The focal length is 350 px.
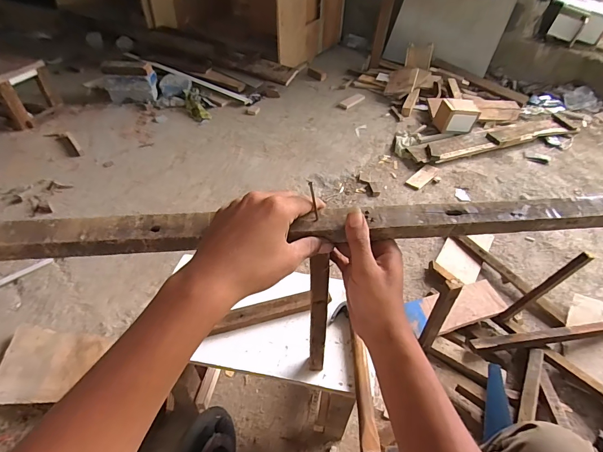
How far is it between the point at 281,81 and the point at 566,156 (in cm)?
139.0

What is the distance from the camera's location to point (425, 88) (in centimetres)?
175.7

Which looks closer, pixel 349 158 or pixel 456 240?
pixel 456 240

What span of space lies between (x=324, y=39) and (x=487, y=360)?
2.00 m

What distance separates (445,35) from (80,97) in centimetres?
187.6

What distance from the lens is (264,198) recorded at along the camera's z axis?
0.29m

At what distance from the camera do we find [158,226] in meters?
0.33

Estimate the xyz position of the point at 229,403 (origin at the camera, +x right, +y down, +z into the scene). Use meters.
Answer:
(-0.160, 0.402, 0.801)

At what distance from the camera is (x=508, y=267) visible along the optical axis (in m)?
1.08

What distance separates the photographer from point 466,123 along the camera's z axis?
5.000 feet

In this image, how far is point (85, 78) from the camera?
1.87m

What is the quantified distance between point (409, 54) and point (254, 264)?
6.519 feet

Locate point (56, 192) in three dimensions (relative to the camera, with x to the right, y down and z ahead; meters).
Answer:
(-0.814, -0.111, 1.217)

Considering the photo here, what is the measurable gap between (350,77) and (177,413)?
1777 mm

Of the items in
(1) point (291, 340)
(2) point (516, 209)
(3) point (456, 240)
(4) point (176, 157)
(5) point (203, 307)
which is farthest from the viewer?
(4) point (176, 157)

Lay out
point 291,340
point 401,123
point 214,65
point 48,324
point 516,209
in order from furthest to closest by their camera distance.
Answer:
point 214,65 → point 401,123 → point 48,324 → point 291,340 → point 516,209

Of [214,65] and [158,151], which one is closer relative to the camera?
[158,151]

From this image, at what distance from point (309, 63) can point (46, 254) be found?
2002 millimetres

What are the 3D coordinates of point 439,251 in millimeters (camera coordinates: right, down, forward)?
(454, 85, 1118)

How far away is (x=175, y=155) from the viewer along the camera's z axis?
1402mm

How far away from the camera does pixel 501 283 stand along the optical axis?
1.03 meters

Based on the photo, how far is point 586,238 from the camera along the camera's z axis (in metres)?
1.14
